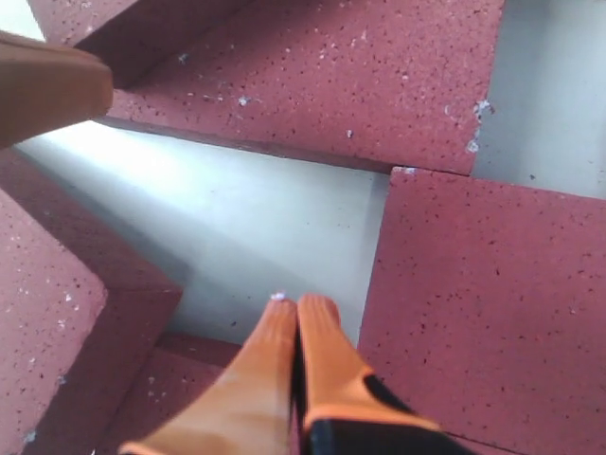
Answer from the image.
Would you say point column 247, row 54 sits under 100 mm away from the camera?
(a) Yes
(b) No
(b)
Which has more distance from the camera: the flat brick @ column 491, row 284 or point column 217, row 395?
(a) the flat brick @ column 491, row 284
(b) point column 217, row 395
(a)
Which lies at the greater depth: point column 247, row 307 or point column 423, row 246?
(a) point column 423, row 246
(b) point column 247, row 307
(b)
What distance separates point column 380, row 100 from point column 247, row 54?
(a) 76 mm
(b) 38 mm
(a)
